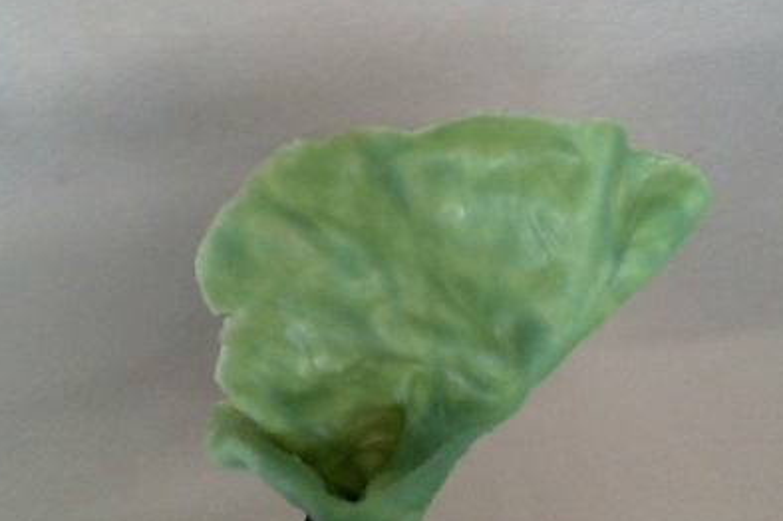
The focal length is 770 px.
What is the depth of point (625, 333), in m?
0.254
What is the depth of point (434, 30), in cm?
22.8
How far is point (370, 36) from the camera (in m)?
0.229
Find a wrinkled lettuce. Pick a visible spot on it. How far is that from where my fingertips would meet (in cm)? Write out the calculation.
Where the fingertips would meet: pixel (367, 512), depth ~ 16.4 cm
Wrinkled lettuce: pixel (398, 277), depth ~ 12.0 cm
Forward = object depth - fingertip depth = 12.0 - 16.4 = -4.4 cm
Right of the fingertips ~ 0.8 cm
Down from the fingertips ~ -5.3 cm
Total distance = sqrt(forward**2 + right**2 + down**2) = sqrt((-4.4)**2 + 0.8**2 + (-5.3)**2) = 6.9 cm
